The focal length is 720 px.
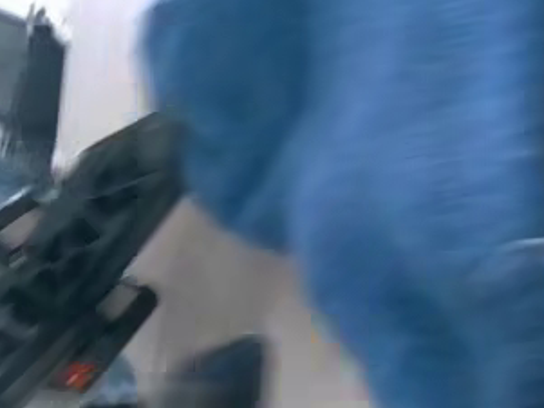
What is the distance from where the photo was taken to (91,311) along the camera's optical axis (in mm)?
241

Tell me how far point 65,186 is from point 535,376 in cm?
18.2

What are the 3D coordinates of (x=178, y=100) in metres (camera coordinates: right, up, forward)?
(-0.023, 0.025, 0.185)

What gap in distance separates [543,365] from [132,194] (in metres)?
0.167

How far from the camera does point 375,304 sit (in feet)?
0.386

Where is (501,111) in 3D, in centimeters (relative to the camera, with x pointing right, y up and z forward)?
(3.2, 1.3, 9.8)

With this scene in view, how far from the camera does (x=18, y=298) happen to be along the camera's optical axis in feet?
0.769

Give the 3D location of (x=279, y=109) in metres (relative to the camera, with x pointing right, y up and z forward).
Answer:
(0.002, 0.022, 0.175)

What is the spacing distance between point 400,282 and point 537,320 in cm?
3.2

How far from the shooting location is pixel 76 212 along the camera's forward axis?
23.1cm

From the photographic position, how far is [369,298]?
4.67 inches

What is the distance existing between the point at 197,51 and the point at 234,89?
13 millimetres

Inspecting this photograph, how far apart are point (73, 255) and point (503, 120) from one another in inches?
6.59

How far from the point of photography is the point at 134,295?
0.254 meters

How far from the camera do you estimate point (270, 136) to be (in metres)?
0.178

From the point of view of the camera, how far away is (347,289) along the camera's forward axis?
12.4 centimetres

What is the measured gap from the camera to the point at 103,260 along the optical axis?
0.767ft
